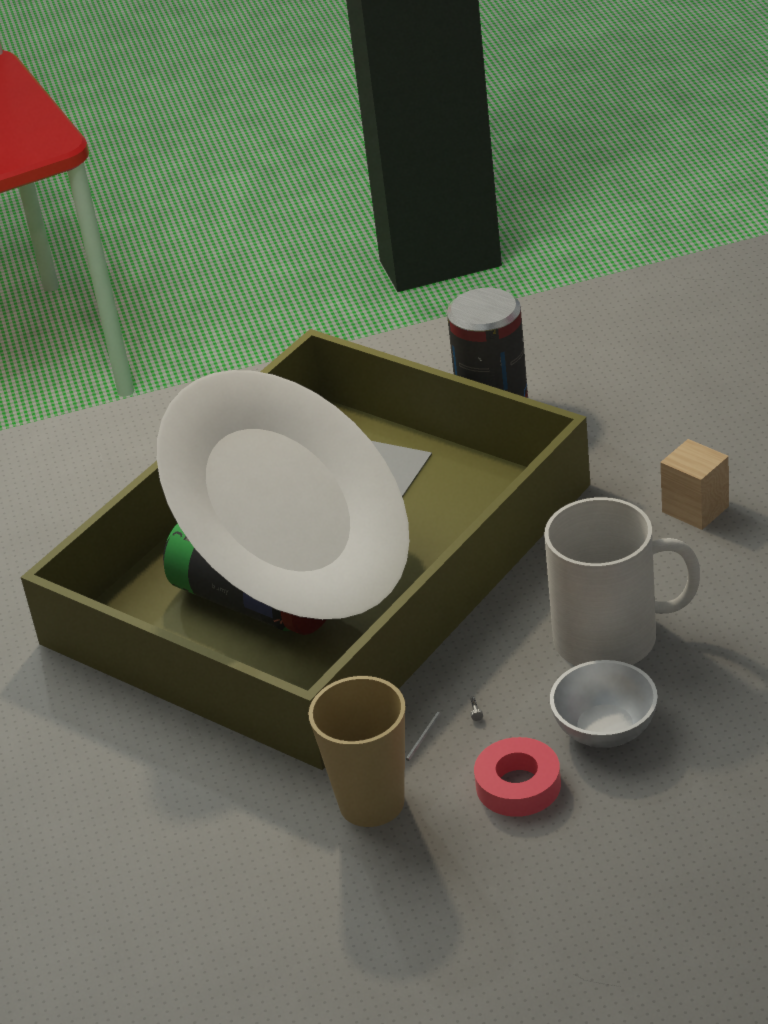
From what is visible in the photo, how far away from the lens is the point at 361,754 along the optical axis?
1584 mm

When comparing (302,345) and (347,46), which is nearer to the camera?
(302,345)

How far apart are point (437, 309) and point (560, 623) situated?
201.0 centimetres

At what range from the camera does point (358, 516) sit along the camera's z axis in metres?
1.83

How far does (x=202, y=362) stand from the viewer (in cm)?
365.8

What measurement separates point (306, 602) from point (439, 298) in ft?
6.71

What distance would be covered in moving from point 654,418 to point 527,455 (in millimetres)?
134

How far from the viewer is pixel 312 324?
371.1cm

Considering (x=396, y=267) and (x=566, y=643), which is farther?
(x=396, y=267)

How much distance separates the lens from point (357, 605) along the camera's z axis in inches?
69.45

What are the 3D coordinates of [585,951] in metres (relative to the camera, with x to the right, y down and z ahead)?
(0.141, 0.307, 1.532)

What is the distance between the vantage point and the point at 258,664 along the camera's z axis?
1795mm

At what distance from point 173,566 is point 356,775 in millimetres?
317

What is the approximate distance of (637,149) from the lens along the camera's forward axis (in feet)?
13.27

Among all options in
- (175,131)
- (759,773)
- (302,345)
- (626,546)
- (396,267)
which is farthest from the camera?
(175,131)

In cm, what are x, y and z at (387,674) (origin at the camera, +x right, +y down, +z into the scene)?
(0.3, 12.9, 173.6)

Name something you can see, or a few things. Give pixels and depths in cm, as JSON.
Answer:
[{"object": "mug", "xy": [609, 591], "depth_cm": 169.6}, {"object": "bowl", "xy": [603, 702], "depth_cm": 171.4}]

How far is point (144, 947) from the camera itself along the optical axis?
5.177 feet
